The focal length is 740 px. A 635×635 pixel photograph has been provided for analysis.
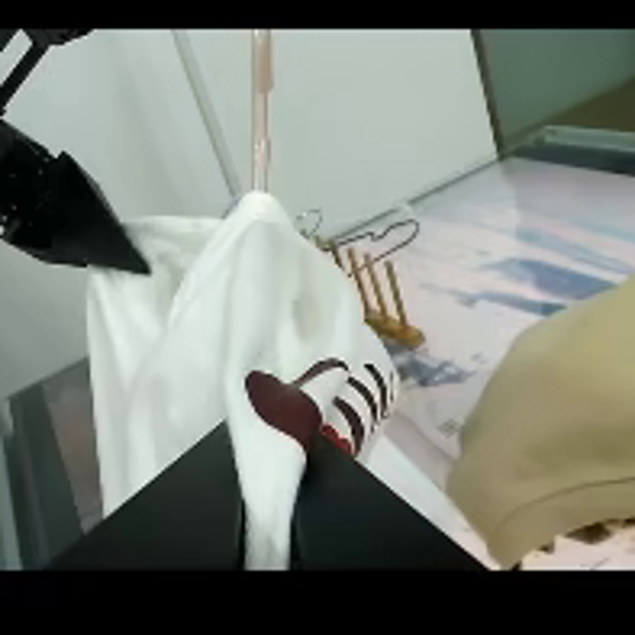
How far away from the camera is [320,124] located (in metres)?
1.234

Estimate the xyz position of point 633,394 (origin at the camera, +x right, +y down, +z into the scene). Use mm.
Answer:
(226, 56, 548)

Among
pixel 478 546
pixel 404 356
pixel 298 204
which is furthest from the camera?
pixel 298 204

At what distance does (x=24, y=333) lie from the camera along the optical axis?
112.4 centimetres

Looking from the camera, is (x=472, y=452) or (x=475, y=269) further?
(x=475, y=269)

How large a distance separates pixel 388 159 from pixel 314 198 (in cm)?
15.1

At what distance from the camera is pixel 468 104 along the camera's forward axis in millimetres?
1341

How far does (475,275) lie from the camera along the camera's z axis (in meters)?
1.010

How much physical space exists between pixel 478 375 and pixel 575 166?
25.37 inches

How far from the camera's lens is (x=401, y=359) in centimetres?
86.4

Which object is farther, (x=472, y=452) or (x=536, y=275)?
(x=536, y=275)

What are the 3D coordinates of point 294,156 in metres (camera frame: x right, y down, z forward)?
(-0.038, -0.268, 1.235)

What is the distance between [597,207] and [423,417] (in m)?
0.523

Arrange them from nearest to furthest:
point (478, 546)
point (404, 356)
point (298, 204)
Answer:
1. point (478, 546)
2. point (404, 356)
3. point (298, 204)

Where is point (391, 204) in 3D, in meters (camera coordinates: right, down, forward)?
(0.131, -0.201, 1.336)

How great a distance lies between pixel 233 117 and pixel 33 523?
2.225ft

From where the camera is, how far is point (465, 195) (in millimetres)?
1322

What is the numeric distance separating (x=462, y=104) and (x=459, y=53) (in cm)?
8.8

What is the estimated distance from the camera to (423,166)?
1348mm

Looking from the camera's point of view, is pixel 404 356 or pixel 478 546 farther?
pixel 404 356

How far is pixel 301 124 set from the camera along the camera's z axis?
4.000 feet

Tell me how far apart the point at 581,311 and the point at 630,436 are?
0.183 metres

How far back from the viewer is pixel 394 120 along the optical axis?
128.9 centimetres
